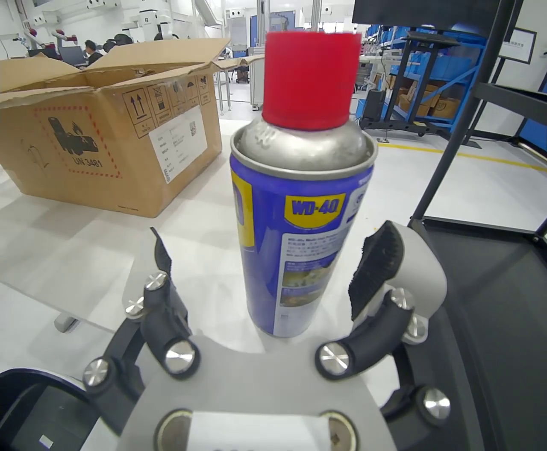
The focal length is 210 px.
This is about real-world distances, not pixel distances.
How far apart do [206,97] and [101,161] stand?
0.668 ft

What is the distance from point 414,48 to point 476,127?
1337 mm

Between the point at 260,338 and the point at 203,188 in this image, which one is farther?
the point at 203,188

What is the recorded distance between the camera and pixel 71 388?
373mm

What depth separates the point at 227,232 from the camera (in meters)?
0.268

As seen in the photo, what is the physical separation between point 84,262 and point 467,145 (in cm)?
308.4

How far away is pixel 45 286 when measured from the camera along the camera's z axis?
8.09 inches

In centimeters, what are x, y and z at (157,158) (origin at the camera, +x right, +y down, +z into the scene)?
(-14.5, -7.8, 26.7)

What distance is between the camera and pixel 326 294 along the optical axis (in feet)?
0.647

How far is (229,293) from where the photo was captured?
8.03 inches

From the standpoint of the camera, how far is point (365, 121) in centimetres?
216.5

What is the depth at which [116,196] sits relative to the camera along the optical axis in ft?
0.905

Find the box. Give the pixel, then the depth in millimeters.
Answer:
[107,141], 215 millimeters

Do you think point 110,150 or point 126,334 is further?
point 110,150

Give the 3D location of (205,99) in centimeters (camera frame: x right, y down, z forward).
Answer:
(-10.6, -20.4, 34.8)

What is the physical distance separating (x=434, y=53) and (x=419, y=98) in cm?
42.1

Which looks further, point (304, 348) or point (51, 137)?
point (51, 137)

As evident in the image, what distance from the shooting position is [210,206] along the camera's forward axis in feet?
1.011

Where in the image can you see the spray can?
(299, 206)
